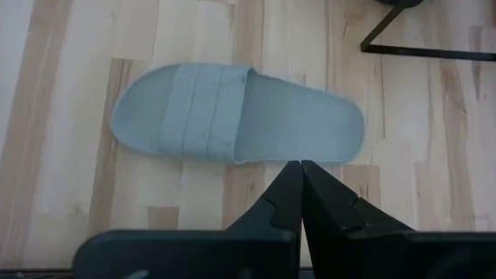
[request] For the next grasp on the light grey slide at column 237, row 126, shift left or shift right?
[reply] Left, I think.
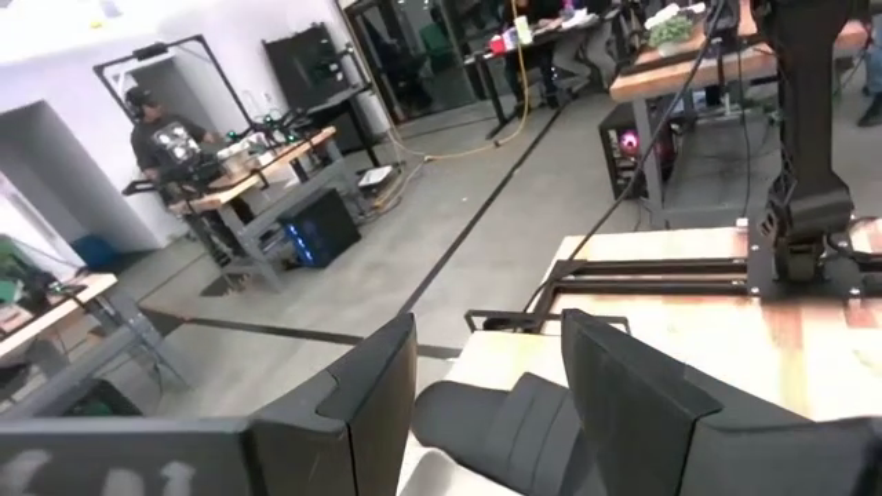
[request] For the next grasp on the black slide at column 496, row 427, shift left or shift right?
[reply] Right, I think.
